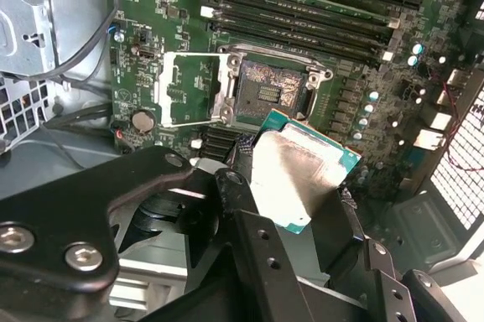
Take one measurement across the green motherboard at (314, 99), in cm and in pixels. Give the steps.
True size ≈ 29.2 cm
Opposite edges: (113, 99), (429, 99)
Apparent size = 429 - 113 = 316 px
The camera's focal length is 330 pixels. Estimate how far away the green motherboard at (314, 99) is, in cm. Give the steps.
Depth = focal length · true size / apparent size = 330 · 29.2 / 316 = 30.5 cm
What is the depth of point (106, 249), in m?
0.065
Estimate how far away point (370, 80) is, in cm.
29.7
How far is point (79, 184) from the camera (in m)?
0.077
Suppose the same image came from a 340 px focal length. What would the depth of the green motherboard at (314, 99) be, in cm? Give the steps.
Depth = focal length · true size / apparent size = 340 · 29.2 / 316 = 31.4 cm
